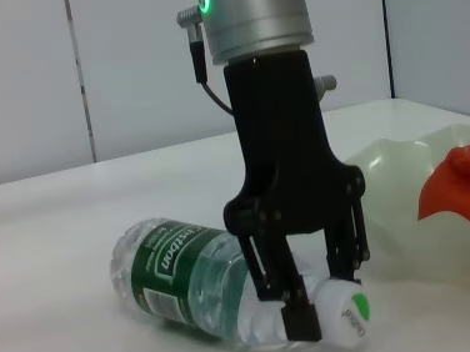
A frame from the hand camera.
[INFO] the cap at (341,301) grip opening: 28 millimeters.
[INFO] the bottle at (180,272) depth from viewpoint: 436 millimeters.
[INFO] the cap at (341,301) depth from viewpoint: 387 millimeters.
